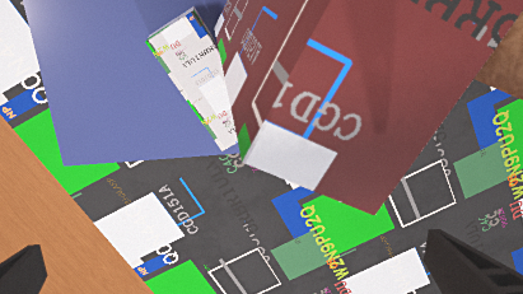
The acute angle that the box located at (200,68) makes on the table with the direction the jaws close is 60 degrees.
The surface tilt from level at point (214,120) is 0 degrees.
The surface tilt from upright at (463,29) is 90 degrees.
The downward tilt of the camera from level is 64 degrees.
